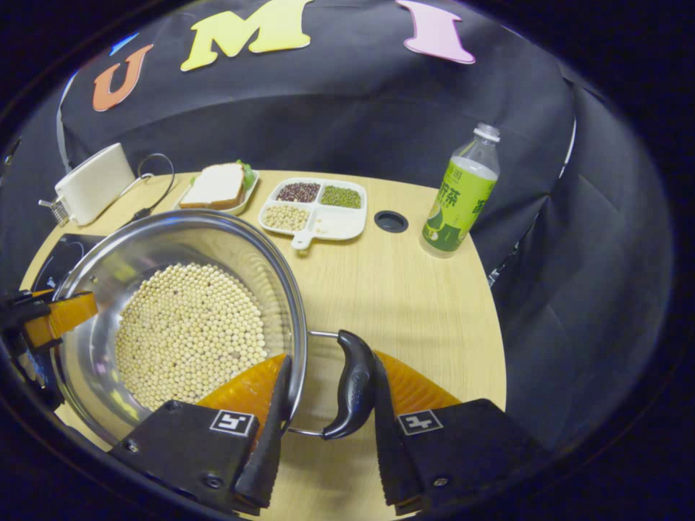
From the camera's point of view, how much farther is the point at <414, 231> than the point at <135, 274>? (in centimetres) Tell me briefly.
17.1 cm, approximately.
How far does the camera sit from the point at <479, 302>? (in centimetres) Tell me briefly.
Around 27.5 cm.
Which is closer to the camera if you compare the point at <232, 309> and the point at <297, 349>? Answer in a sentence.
That would be the point at <297, 349>.
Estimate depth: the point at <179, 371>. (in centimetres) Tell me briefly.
Approximately 15.2 cm.
